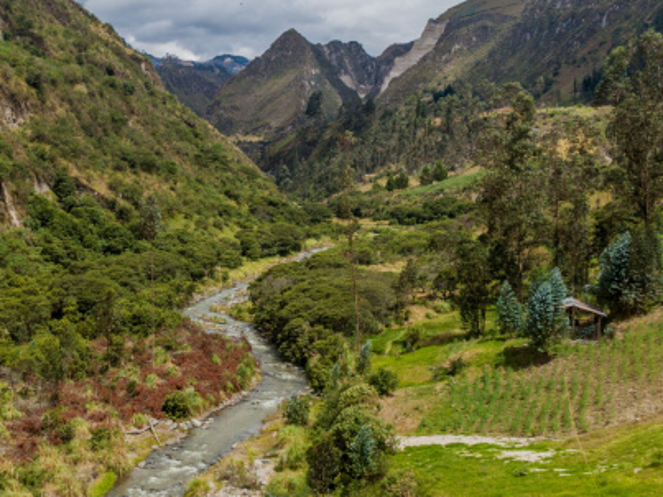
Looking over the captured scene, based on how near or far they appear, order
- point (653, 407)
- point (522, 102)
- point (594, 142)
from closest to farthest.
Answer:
point (653, 407), point (522, 102), point (594, 142)

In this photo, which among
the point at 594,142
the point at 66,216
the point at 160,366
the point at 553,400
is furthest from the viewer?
the point at 594,142

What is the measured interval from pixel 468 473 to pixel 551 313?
48.6 feet

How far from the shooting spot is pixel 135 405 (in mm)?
34769

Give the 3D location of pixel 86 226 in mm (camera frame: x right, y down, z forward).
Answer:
(-34586, -3135, 73309)

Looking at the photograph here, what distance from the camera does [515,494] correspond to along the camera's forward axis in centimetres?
2030

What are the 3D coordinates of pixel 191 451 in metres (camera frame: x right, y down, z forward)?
(-8.45, 12.27, 31.59)

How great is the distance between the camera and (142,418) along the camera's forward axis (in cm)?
3347

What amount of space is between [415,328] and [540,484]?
28.9 metres

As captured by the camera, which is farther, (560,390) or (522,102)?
(522,102)

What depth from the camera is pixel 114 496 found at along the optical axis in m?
25.5

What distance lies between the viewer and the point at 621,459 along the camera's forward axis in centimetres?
2053

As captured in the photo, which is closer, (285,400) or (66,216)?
(285,400)

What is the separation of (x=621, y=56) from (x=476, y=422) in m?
61.7

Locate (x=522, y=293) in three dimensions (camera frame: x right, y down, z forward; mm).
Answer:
(14772, 3813, 47456)

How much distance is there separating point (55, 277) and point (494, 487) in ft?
156

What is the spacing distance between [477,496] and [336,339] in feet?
94.3

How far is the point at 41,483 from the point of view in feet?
78.0

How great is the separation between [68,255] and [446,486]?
56.2m

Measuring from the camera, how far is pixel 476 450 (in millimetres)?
25519

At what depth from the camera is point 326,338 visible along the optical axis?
165 feet

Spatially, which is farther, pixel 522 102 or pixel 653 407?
pixel 522 102

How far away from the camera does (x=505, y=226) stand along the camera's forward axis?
4723 centimetres
